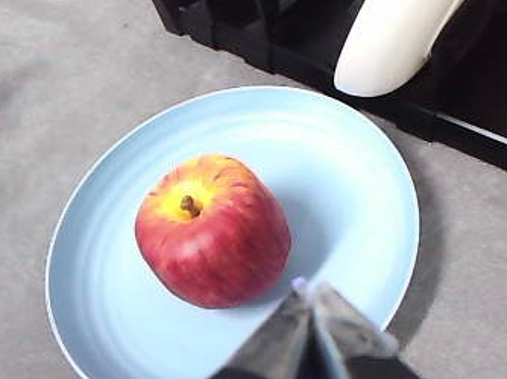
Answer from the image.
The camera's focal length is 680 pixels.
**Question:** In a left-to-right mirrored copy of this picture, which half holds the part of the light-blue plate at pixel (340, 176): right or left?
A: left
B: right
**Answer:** A: left

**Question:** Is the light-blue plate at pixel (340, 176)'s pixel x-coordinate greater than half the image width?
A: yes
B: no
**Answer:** A: yes

